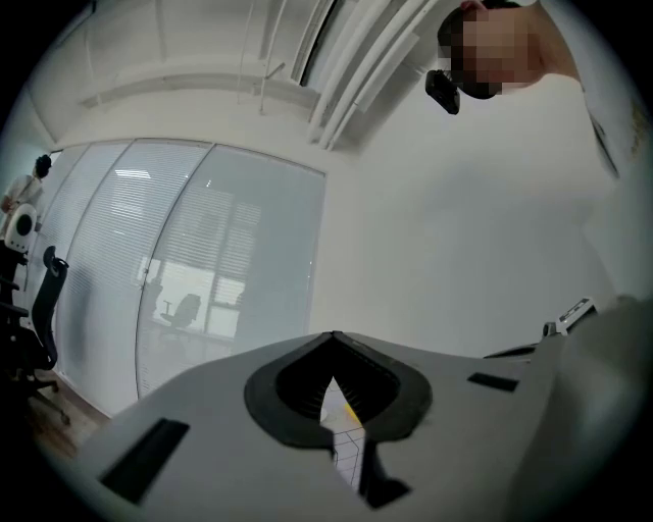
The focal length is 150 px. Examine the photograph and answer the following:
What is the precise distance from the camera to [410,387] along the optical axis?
45mm

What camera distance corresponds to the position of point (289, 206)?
109.6 cm

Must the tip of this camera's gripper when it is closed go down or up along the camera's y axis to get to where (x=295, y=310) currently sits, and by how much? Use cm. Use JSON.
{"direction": "down", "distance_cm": 26.8}

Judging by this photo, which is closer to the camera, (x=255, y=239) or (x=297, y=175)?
(x=255, y=239)

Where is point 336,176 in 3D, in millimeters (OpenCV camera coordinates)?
(80, -782, 1352)

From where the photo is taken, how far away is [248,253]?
2.955 ft

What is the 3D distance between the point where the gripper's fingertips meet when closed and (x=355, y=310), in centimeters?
93.1

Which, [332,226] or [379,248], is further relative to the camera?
[332,226]

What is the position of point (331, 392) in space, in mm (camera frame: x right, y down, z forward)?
(17, 651, 614)

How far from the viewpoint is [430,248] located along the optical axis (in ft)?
1.876

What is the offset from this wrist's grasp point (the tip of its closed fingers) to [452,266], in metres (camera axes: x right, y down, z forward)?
(0.439, -0.027, 0.353)

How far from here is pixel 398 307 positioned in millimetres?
664

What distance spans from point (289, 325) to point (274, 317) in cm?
10.1

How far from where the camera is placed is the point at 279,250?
984 mm

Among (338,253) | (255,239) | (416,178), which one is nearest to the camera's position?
(416,178)

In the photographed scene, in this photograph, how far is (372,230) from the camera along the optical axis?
1.007 m

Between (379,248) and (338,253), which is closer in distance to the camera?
(379,248)

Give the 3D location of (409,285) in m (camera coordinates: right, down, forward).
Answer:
(0.365, 0.120, 0.633)

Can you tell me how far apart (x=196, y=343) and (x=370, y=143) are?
210.3 centimetres

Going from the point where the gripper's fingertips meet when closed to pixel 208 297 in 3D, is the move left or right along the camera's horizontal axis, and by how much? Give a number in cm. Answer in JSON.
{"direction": "left", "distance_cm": 69.3}

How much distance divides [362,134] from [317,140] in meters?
0.591

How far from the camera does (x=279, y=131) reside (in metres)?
1.263

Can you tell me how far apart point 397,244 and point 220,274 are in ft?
3.329

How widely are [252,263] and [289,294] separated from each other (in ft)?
0.980

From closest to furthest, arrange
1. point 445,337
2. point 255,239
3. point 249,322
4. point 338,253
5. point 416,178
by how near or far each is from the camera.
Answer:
point 445,337 → point 416,178 → point 249,322 → point 255,239 → point 338,253

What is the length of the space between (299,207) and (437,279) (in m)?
1.003

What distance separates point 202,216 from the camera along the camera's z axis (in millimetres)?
829
